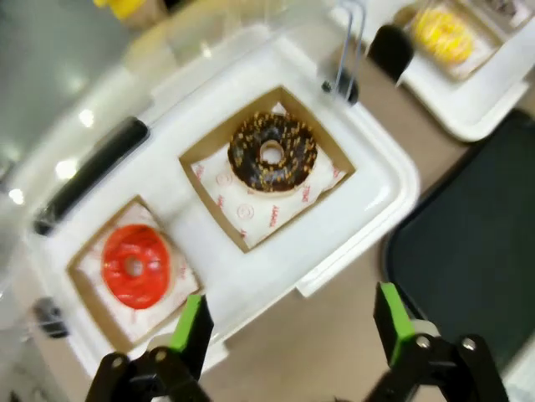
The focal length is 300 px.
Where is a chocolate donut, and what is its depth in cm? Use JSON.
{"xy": [285, 133], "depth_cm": 30.7}
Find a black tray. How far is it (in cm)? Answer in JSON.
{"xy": [460, 257], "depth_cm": 30.3}
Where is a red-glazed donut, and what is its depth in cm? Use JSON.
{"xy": [136, 260], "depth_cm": 29.9}
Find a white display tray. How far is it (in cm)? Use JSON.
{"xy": [311, 250], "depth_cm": 31.7}
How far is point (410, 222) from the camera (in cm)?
31.4
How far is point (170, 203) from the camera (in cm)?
34.2
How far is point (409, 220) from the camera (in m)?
0.312
